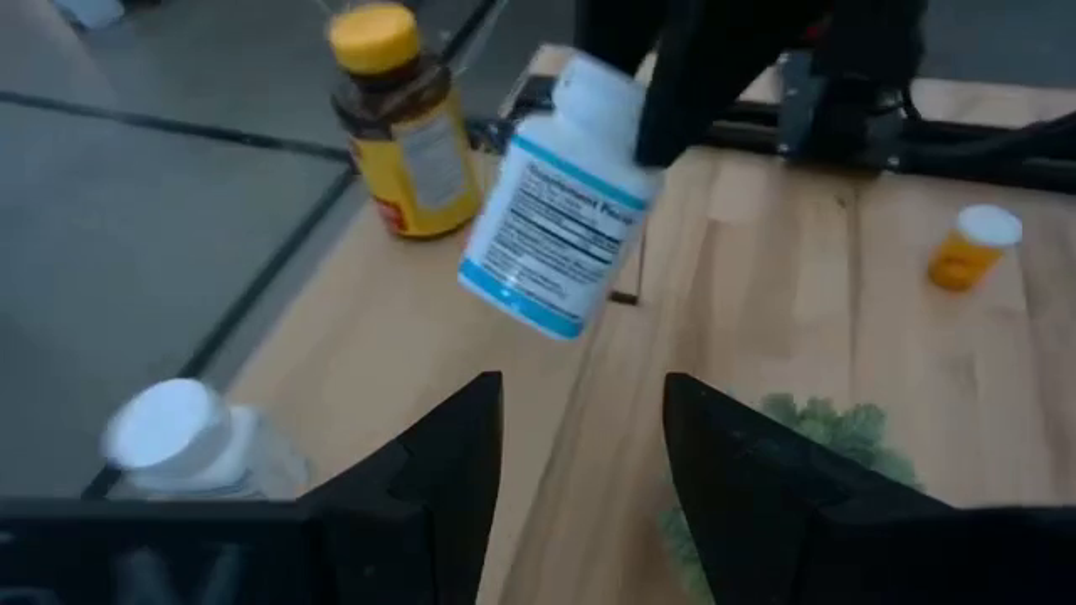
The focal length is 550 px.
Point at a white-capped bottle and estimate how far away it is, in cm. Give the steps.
Pixel: (574, 194)
Edge pixels: (510, 313), (629, 78)
Span in pixels = sqrt((629 - 510)^2 + (313 - 78)^2) = 263 px
True span ≈ 8.2 cm
Distance = focal length * true span / span in pixels = 550 * 8.2 / 263 = 17.1 cm
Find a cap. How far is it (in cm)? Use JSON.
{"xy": [170, 427], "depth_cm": 21.3}
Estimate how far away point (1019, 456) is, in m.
0.398
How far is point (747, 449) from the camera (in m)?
0.073
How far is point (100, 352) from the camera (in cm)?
157.1
